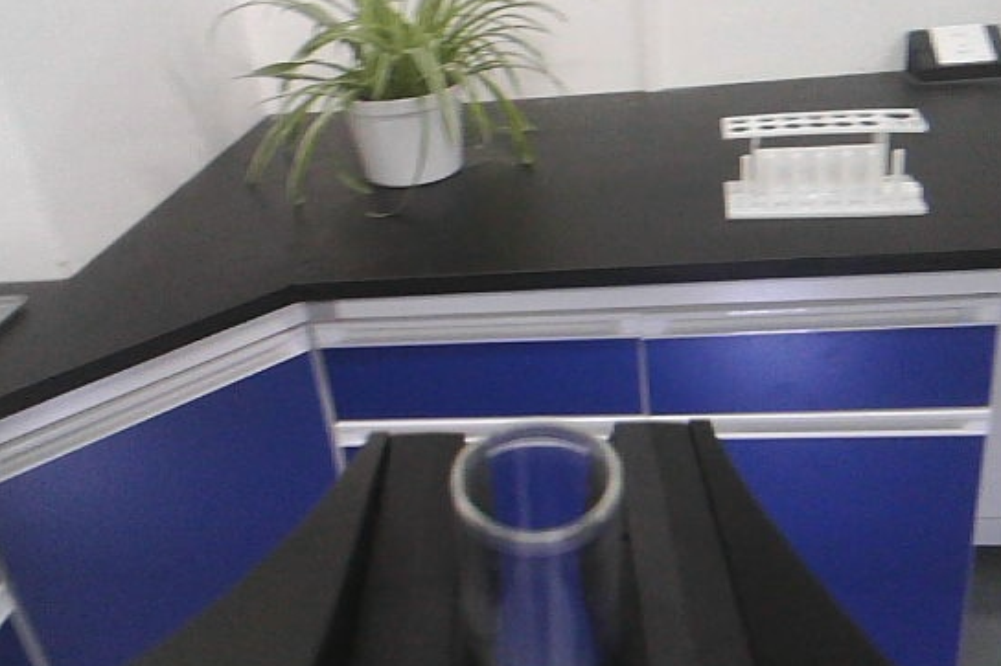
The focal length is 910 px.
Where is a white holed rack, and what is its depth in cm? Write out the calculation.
Location: (843, 177)
Opposite edges: (741, 165), (904, 162)
Span in the image = sqrt((904 - 741)**2 + (165 - 162)**2) = 163 px
Actual span ~ 19.6 cm
Depth = focal length * actual span / span in the image = 910 * 19.6 / 163 = 109.4 cm
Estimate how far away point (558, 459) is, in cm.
10.2
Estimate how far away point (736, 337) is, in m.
1.029
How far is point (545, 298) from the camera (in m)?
1.006
